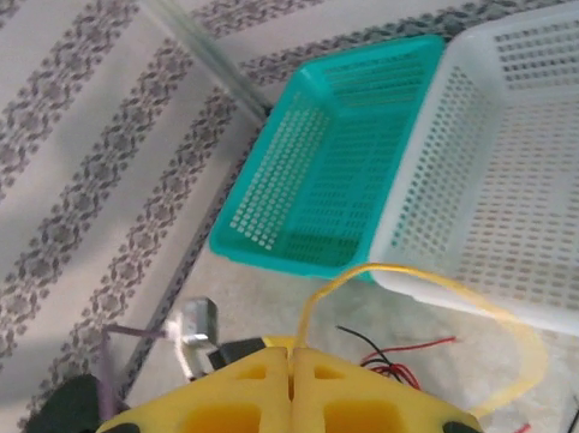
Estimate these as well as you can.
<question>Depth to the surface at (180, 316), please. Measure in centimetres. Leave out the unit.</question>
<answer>44.3</answer>
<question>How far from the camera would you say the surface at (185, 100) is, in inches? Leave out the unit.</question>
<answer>34.8</answer>
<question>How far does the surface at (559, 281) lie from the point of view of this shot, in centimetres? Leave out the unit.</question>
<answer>45.7</answer>
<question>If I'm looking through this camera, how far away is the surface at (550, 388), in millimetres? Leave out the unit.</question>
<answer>424</answer>
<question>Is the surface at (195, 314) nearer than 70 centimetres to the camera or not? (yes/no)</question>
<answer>yes</answer>
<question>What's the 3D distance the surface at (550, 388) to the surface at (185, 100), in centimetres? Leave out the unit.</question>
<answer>72.9</answer>
